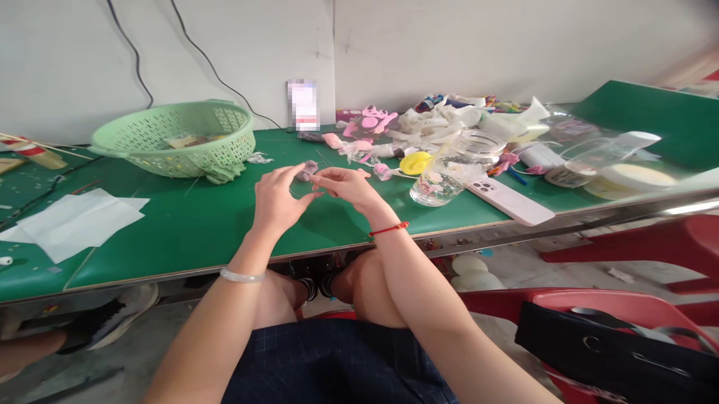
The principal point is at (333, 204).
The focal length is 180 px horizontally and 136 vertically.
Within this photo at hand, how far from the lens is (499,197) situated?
36.4 centimetres

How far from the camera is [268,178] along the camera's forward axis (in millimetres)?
261

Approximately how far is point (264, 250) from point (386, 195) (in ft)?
0.89

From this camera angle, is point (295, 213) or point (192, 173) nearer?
point (295, 213)

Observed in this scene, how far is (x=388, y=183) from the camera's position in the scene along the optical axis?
407 mm

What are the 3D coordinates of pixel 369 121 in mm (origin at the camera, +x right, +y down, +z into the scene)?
(99, -306, 493)

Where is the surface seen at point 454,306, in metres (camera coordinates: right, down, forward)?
(0.137, 0.153, 0.203)

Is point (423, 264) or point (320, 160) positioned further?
point (320, 160)

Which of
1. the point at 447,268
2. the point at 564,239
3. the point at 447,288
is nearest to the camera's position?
the point at 447,288

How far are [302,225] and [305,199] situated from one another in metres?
0.07

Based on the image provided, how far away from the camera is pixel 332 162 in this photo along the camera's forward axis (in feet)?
1.49

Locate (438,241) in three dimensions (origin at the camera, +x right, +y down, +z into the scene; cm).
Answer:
(63.7, 29.2, 108.3)

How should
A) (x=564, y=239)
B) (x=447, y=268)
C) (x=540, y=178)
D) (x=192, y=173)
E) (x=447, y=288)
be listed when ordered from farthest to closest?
(x=564, y=239)
(x=447, y=268)
(x=540, y=178)
(x=192, y=173)
(x=447, y=288)

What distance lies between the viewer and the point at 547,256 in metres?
1.03

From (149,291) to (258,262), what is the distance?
77.1 centimetres

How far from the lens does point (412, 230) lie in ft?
1.06

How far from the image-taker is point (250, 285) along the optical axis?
0.23 meters

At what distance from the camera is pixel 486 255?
1010 mm

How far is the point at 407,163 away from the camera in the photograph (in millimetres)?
385

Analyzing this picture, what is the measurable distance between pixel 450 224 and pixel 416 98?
68.3cm

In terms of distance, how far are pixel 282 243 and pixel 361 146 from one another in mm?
391

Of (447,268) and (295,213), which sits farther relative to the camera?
(447,268)

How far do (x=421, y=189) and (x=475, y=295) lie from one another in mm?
447
